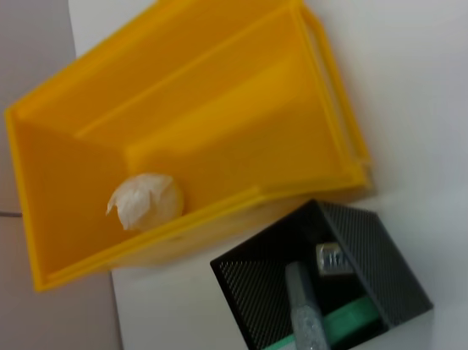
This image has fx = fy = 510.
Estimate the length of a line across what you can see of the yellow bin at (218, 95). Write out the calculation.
True size ~ 23.3 cm
Opposite edges: (18, 183), (336, 70)
Apparent size = sqrt((336 - 18)**2 + (183 - 70)**2) = 337 px
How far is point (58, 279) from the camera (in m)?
0.342
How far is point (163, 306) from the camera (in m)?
0.444
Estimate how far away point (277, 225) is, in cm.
26.8
